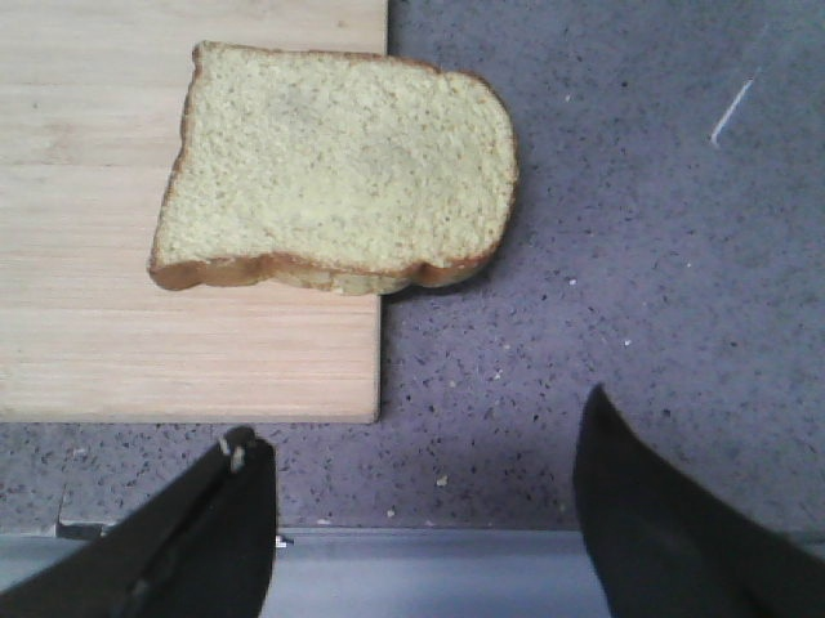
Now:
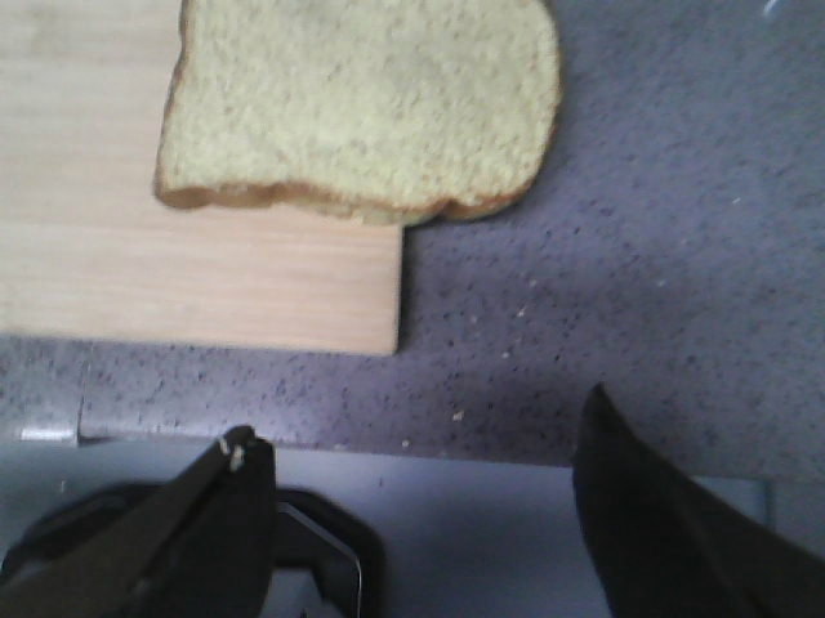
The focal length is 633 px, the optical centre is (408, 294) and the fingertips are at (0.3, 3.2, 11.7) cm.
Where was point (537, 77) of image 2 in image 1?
[496, 159]
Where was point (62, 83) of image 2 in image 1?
[71, 183]
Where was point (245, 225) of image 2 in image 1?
[233, 301]
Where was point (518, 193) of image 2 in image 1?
[485, 256]
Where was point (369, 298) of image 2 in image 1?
[349, 362]
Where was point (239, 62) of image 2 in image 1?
[232, 155]
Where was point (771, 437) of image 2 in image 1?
[755, 486]
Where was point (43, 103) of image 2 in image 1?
[52, 202]
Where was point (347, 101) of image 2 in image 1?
[328, 183]
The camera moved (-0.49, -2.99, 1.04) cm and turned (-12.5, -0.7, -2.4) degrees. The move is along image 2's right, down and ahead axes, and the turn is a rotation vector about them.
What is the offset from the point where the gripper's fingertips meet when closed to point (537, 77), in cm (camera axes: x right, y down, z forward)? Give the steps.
Match in image 1: (496, 159)
Lens distortion: small
With the camera's turn undone = (496, 159) rotated by (12.5, 0.7, 2.4) degrees = (520, 9)
Parallax in y = 9 - 77 = -68 px
Pixels from centre = 9 - 294 = -285 px
Depth = (focal length * move down - pixels from centre * move ahead) / parallax = (633 * (-2.99) - (-285) * 1.04) / (-68) = (-1892.67 - (-296.4)) / (-68) = -1596.27 / (-68) = 23.5 cm
Right of the camera = (x - centre x) * depth / focal length = (537 - 408) * 23.5 / 633 = 4.8 cm
Down from the camera = (y - centre y) * depth / focal length = (77 - 294) * 23.5 / 633 = -8.1 cm
Offset = (right, down, depth) - fingertips = (4.8, -8.1, 23.5) - (0.3, 3.2, 11.7) = (4.5, -11.3, 11.8) cm
Between the fingers? no
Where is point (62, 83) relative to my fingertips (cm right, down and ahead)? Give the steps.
Match in image 1: (71, 183)
Lens distortion: small
With the camera's turn undone = (71, 183) rotated by (12.5, 0.7, 2.4) degrees = (67, 19)
Parallax in y = 19 - 83 = -64 px
Pixels from centre = 19 - 294 = -275 px
Depth = (focal length * move down - pixels from centre * move ahead) / parallax = (633 * (-2.99) - (-275) * 1.04) / (-64) = (-1892.67 - (-286)) / (-64) = -1606.67 / (-64) = 25.1 cm
Right of the camera ≈ -13.6 cm
Down from the camera ≈ -8.2 cm
Offset = (right, down, depth) - fingertips = (-13.6, -8.2, 25.1) - (0.3, 3.2, 11.7) = (-13.9, -11.4, 13.4) cm
Between the fingers? no
